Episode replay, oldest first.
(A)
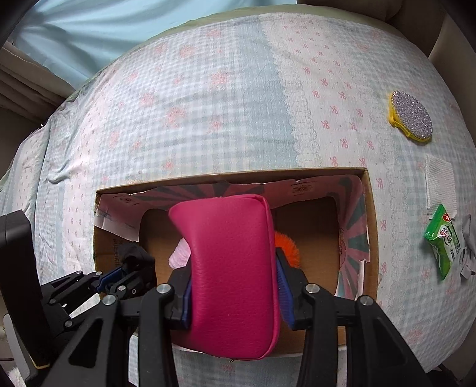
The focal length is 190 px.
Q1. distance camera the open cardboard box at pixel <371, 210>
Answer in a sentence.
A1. I'd say 5.3 inches.

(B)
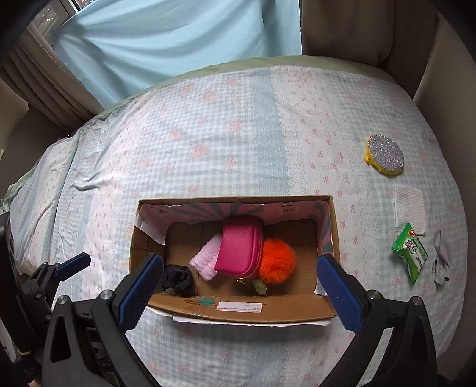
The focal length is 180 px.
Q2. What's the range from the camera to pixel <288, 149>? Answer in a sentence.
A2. I'd estimate 14.7 inches.

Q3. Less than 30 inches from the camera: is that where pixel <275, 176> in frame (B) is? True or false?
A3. True.

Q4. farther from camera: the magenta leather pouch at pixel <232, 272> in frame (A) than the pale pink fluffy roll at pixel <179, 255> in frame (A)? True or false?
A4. False.

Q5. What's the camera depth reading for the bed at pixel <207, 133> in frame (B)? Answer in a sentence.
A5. The camera is 17.0 inches from the bed at pixel <207, 133> in frame (B).

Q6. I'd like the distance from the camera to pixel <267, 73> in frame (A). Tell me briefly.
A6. Around 11.5 inches.

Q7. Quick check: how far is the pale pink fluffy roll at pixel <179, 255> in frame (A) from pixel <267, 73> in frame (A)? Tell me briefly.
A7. Around 13.2 inches, point to point.

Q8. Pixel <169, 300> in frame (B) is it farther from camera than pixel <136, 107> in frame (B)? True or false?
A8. False.

